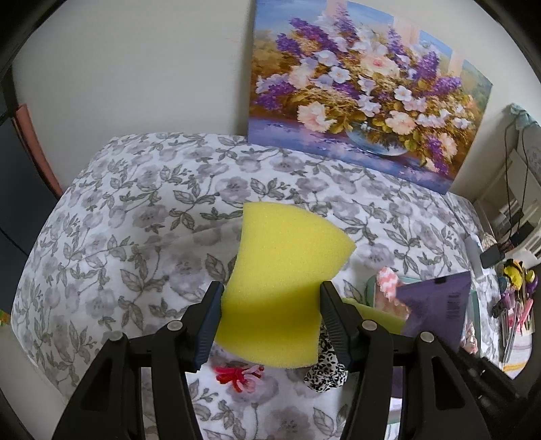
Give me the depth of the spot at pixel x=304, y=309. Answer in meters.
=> 0.114 m
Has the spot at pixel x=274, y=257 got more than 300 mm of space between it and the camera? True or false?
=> false
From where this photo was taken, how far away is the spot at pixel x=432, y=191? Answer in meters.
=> 0.457 m
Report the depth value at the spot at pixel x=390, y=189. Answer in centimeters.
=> 43.6 cm
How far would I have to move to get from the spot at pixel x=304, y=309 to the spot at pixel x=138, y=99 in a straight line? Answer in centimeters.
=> 70.1 cm
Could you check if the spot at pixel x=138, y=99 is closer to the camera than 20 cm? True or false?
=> false
